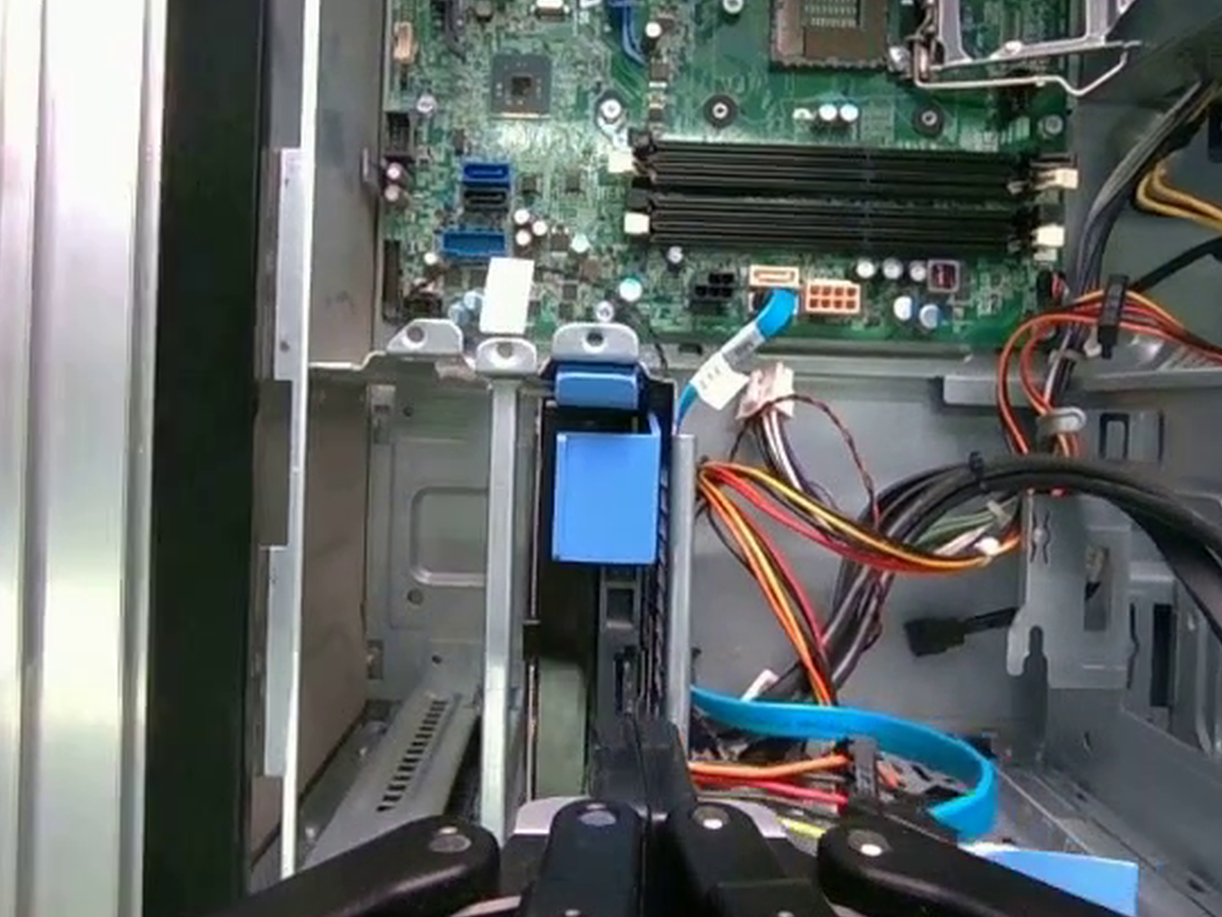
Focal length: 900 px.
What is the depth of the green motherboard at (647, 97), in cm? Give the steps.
True size ≈ 24.2 cm
Endpoints: (386, 95), (1065, 101)
Size in the image = √((1065 - 386)² + (101 - 95)²) = 679 px
Distance = focal length × true size / size in the image = 900 × 24.2 / 679 = 32.1 cm
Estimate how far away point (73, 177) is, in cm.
34.1
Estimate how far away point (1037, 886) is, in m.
0.10
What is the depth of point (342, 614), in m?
0.29
